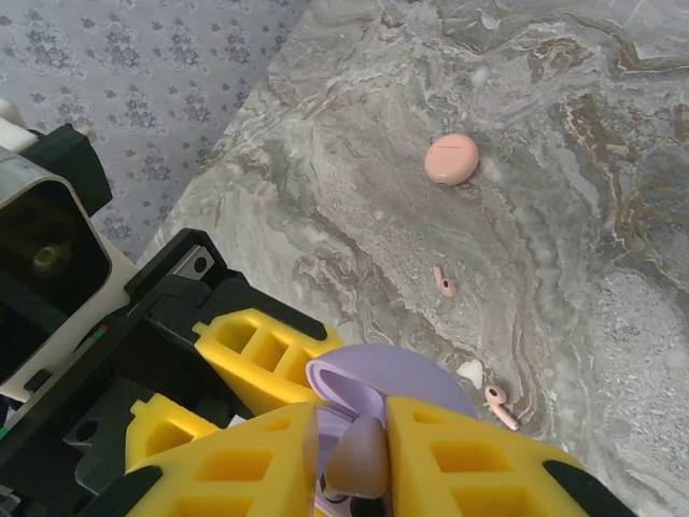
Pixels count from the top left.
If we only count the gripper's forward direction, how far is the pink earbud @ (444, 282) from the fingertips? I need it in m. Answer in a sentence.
The approach depth from the fingertips to the pink earbud @ (444, 282) is about 0.239 m.
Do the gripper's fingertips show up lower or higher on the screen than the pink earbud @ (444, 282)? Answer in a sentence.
The gripper's fingertips are lower in the picture.
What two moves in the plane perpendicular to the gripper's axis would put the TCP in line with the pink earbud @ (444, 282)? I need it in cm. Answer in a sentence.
The alignment correction needed for the pink earbud @ (444, 282) in the tool frame is 8.2 cm right and 9.6 cm down.
